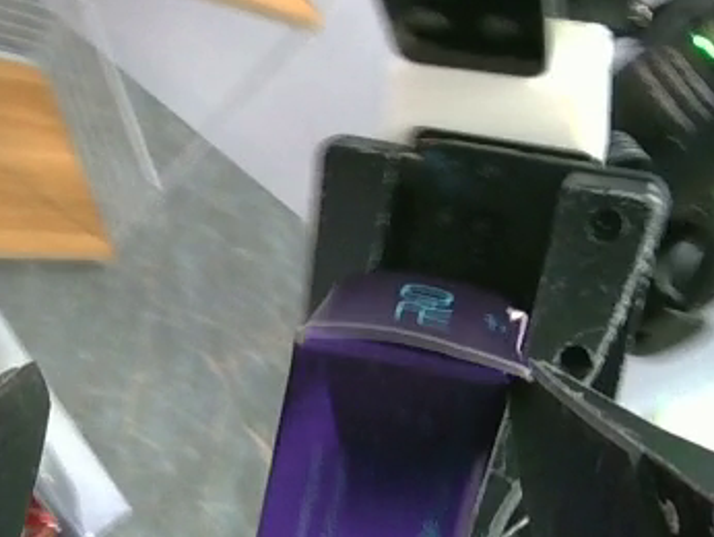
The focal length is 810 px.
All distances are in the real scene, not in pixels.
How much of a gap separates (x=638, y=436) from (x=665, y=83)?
18.2 centimetres

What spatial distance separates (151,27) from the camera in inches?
29.75

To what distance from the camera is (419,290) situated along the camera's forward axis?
0.168 m

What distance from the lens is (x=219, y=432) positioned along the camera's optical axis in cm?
59.3

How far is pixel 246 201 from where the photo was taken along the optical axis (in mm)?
779

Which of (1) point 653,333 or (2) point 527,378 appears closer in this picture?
(2) point 527,378

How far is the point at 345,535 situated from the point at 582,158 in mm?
119

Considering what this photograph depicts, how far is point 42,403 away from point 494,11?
0.438 ft

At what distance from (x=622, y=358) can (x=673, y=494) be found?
0.398ft

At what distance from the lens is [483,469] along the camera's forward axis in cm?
14.5

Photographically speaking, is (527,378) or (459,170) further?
(459,170)

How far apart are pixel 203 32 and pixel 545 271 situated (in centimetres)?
63.0

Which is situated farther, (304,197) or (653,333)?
(304,197)

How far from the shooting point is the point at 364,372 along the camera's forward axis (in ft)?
0.475

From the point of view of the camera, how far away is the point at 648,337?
328 mm

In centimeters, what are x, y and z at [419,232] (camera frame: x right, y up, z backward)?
(1.7, 1.0, -22.2)

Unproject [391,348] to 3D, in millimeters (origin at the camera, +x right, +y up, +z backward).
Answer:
(6, -14, -143)

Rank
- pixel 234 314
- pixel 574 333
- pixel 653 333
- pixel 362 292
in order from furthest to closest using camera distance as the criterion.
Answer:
pixel 234 314 → pixel 653 333 → pixel 574 333 → pixel 362 292

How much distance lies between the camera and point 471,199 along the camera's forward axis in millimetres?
214

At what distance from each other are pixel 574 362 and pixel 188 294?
494mm

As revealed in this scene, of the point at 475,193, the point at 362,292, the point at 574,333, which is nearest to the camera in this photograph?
the point at 362,292

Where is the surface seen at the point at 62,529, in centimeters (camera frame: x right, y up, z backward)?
(-15.9, -14.1, -42.1)

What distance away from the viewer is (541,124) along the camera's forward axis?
8.46 inches
